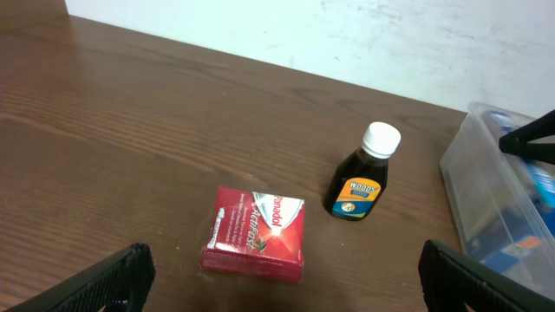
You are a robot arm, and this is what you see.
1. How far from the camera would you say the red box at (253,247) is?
Roughly 23.1 centimetres from the viewpoint.
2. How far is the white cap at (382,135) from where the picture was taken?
Its depth is about 25.1 centimetres.
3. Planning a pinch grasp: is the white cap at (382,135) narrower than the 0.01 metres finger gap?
Nope
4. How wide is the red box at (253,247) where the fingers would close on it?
7.7 centimetres or so.
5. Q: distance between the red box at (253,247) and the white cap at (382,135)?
Best guess: 14.8 centimetres.
